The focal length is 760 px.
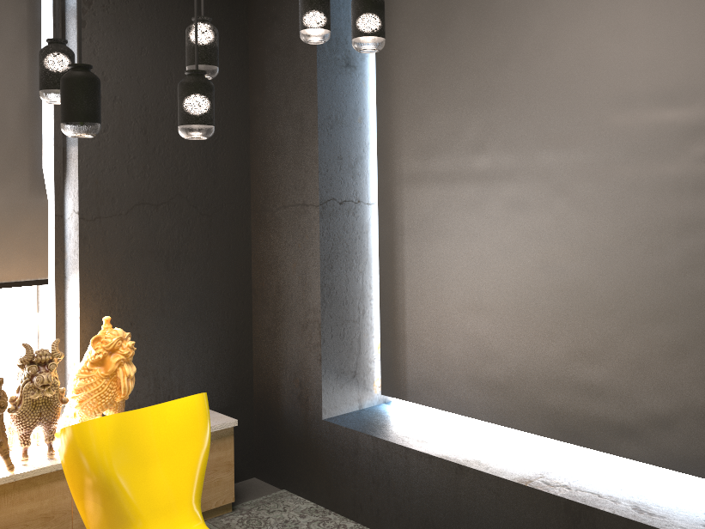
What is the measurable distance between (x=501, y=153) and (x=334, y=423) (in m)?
1.75

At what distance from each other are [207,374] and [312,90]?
5.97 feet

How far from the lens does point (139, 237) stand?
14.2 ft

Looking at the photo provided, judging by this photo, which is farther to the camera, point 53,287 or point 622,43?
point 53,287

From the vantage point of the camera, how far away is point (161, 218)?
4.40 m

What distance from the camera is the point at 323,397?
14.4 ft

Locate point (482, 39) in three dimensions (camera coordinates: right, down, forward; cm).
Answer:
(68, -118, 388)

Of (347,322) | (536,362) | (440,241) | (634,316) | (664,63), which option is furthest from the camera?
(347,322)

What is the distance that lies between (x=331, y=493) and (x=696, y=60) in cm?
292

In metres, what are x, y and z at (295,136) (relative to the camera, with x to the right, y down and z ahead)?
(-0.33, -0.75, 4.42)

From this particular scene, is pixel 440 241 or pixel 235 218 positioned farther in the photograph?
pixel 235 218

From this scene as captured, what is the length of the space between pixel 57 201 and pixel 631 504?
10.6 ft

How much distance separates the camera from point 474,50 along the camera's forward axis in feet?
12.9

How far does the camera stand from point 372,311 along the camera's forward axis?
182 inches

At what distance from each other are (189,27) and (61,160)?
178 centimetres

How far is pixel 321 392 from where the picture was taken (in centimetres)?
439

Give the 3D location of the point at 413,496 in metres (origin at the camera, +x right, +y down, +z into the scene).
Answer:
(0.30, 1.14, 3.90)

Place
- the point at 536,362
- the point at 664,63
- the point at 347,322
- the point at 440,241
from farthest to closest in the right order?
1. the point at 347,322
2. the point at 440,241
3. the point at 536,362
4. the point at 664,63

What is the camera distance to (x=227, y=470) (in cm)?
434

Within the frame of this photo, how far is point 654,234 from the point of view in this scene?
328cm

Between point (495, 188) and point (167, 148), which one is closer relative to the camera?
point (495, 188)

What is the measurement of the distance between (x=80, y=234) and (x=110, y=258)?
218 millimetres

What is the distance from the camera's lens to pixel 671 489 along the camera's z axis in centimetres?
330
